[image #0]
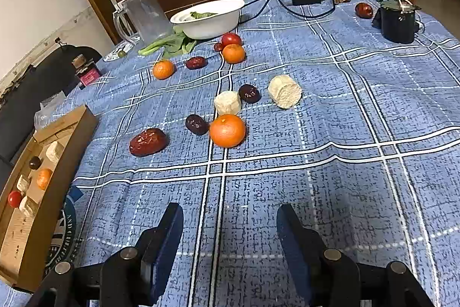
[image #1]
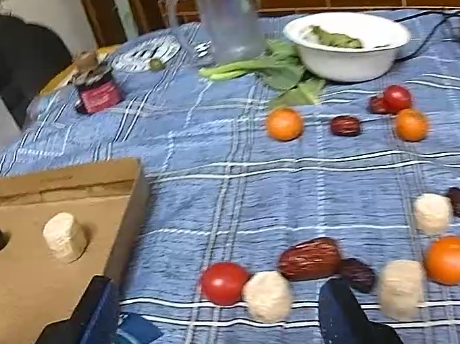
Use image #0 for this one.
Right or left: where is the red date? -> left
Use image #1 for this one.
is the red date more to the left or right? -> right
